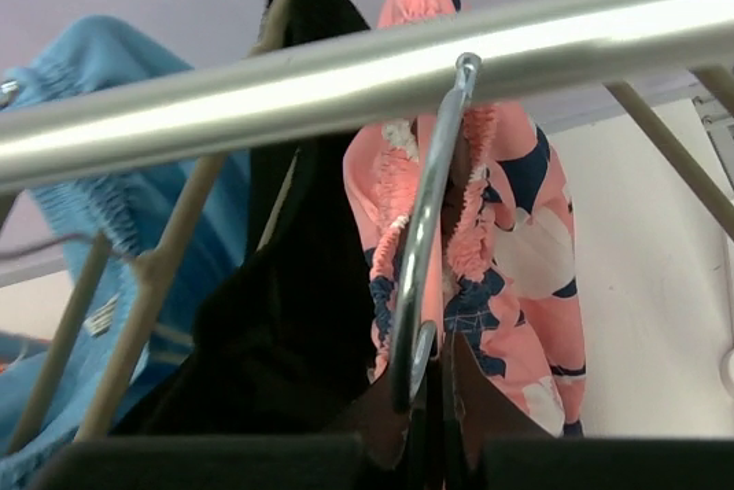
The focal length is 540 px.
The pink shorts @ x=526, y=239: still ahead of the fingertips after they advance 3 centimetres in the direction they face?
Yep.
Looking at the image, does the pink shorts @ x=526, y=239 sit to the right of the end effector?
Yep.
